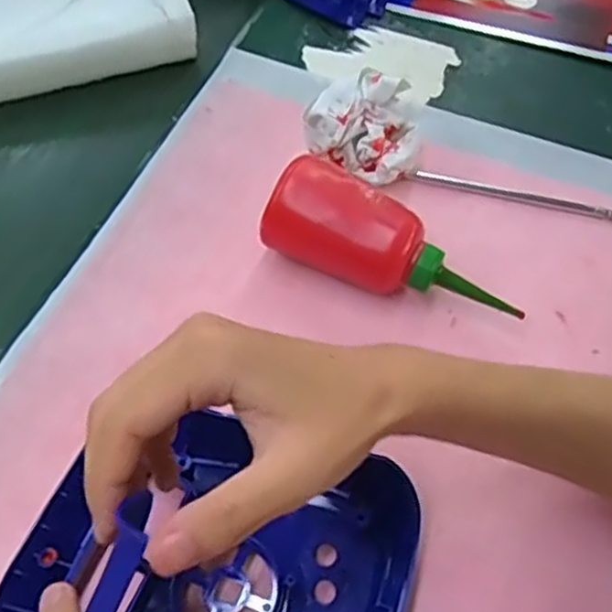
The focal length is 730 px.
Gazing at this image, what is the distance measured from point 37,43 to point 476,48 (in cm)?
37.2

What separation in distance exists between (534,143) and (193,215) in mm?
268

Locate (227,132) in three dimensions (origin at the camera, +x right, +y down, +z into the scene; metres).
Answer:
(-0.060, -0.134, 0.561)

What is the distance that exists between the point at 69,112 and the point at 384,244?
1.009 feet

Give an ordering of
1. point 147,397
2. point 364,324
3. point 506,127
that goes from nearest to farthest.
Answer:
point 147,397 < point 364,324 < point 506,127

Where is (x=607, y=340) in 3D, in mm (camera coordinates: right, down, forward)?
(195, 22, 463)

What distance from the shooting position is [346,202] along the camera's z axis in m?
0.459

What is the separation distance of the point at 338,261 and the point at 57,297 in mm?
183

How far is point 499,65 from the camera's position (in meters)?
0.608

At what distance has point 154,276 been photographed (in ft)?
1.625

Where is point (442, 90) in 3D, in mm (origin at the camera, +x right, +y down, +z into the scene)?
(113, -179, 593)

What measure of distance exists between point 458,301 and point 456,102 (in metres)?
0.204

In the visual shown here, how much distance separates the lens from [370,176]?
0.520 m

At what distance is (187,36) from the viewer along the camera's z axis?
1.963ft

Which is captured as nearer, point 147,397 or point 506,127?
point 147,397

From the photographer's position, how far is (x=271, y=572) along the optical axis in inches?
15.08

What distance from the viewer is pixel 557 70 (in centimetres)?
60.8

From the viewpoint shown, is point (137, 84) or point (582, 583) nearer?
point (582, 583)

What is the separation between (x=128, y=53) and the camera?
591mm

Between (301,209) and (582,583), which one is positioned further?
(301,209)

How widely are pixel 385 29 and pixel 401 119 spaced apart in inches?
6.48

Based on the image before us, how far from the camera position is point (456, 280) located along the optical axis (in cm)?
46.0

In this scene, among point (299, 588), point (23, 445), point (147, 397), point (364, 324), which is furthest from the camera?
point (364, 324)
